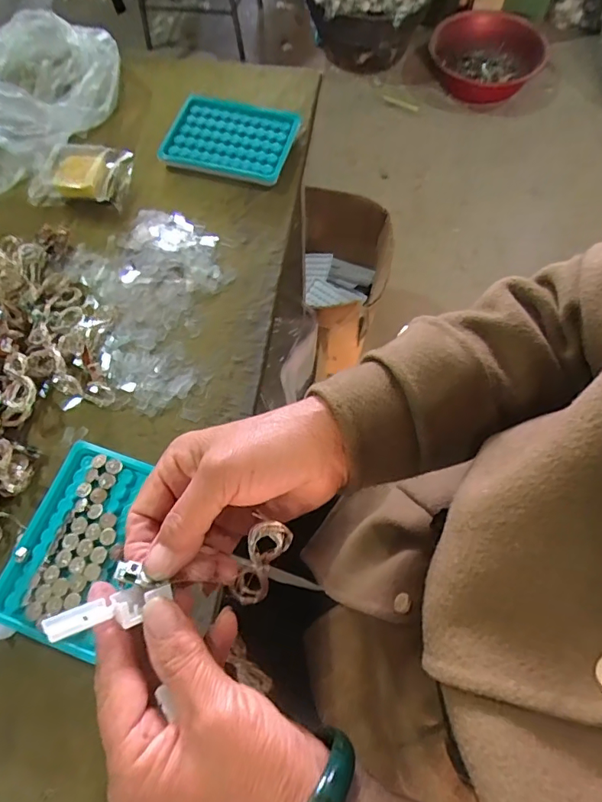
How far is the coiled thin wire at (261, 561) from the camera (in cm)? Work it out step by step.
Endpoints: (276, 520), (241, 604)
Real size ≈ 4.8 cm
Apparent size = √((276 - 241)² + (604 - 520)²) = 91 px
Focal length ≈ 480 px
Depth = focal length · real size / apparent size = 480 · 4.8 / 91 = 25.3 cm
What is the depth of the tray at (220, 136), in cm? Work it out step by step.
Endpoints: (170, 126), (290, 151)
Real size ≈ 13.0 cm
Apparent size = √((290 - 170)² + (151 - 126)²) = 123 px
Depth = focal length · real size / apparent size = 480 · 13.0 / 123 = 50.7 cm
